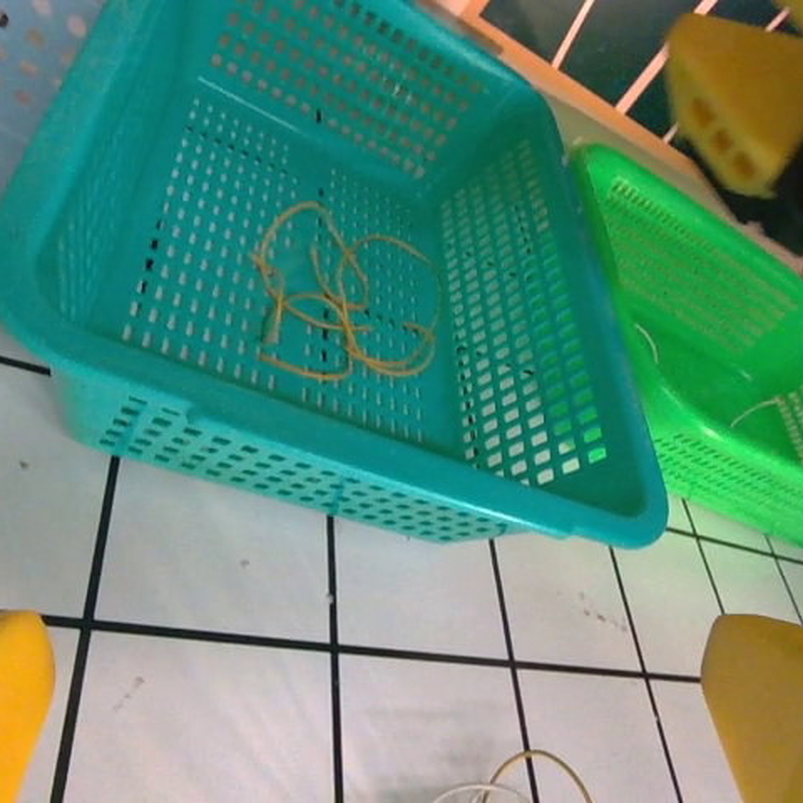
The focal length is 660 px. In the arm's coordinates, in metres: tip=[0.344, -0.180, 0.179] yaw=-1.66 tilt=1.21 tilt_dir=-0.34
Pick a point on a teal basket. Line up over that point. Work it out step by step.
Teal basket: pixel (199, 117)
Where the gripper would land: (80, 796)
Error right in the image ≈ -0.029 m, after correcting for the viewing angle (in raw pixels, the point is right of the landing spot)
Error up in the image ≈ 0.357 m
Image right, in the arm's axes = (cos(yaw), sin(yaw)) = (cos(-1.66), sin(-1.66)) = (-0.089, -0.996)
Image up, in the arm's axes = (-sin(yaw), cos(yaw)) = (0.996, -0.089)
Move = error right * image right + error up * image up = -0.029 * (-0.089, -0.996) + 0.357 * (0.996, -0.089) = (0.358, -0.003) m
New position = tip + move = (0.344, -0.180) + (0.358, -0.003) = (0.702, -0.183) m
Distance to move = sqrt(0.358^2 + (-0.003)^2) = 0.358 m
Already lined up (within 0.02 m)? 0.358 >= 0.02, so no
